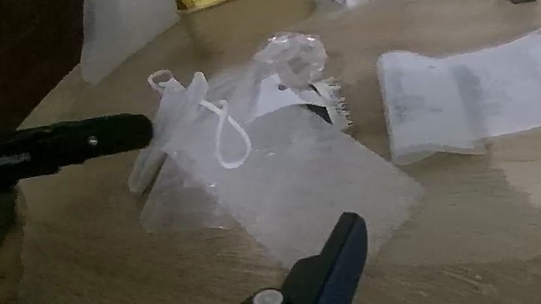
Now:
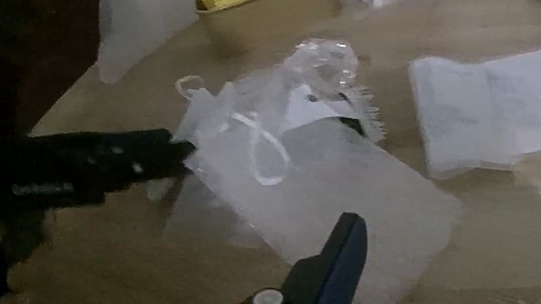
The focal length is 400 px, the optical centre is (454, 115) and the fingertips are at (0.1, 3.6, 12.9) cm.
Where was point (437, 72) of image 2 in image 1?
[404, 65]
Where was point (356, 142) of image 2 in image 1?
[322, 128]
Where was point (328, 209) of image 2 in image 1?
[293, 190]
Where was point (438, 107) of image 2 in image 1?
[405, 97]
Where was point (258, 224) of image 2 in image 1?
[226, 204]
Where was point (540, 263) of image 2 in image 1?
[496, 240]
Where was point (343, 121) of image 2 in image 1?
[310, 108]
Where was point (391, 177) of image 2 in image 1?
[354, 160]
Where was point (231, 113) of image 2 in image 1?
[200, 102]
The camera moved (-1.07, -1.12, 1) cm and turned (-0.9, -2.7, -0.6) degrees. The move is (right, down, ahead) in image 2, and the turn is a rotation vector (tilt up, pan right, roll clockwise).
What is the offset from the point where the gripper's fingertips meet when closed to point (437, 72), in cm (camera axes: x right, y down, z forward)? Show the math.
In image 1: (404, 65)
Lens distortion: small
Without the rotation = (404, 65) rotated by (0.9, 2.7, 0.6) degrees = (424, 58)
Shift in y = 58 - 72 = -14 px
Pixels from centre = 58 - 115 = -57 px
Depth = (focal length * move down - pixels from centre * move ahead) / shift = (400 * (-1.12) - (-57) * 1) / (-14) = (-448 - (-57)) / (-14) = -391 / (-14) = 27.9 cm
Right of the camera = (x - centre x) * depth / focal length = (437 - 454) * 27.9 / 400 = -1.2 cm
Down from the camera = (y - centre y) * depth / focal length = (72 - 115) * 27.9 / 400 = -3.0 cm
Offset = (right, down, depth) - fingertips = (-1.2, -3.0, 27.9) - (0.1, 3.6, 12.9) = (-1.3, -6.6, 15.0) cm
Between the fingers? no
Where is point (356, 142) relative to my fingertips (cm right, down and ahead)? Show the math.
In image 1: (322, 128)
Lens distortion: small
Without the rotation = (322, 128) rotated by (0.9, 2.7, 0.6) degrees = (343, 120)
Shift in y = 120 - 142 = -22 px
Pixels from centre = 120 - 115 = 5 px
Depth = (focal length * move down - pixels from centre * move ahead) / shift = (400 * (-1.12) - 5 * 1) / (-22) = (-448 - 5) / (-22) = -453 / (-22) = 20.6 cm
Right of the camera ~ -5.2 cm
Down from the camera ~ 1.4 cm
Offset = (right, down, depth) - fingertips = (-5.2, 1.4, 20.6) - (0.1, 3.6, 12.9) = (-5.3, -2.2, 7.7) cm
Between the fingers? no
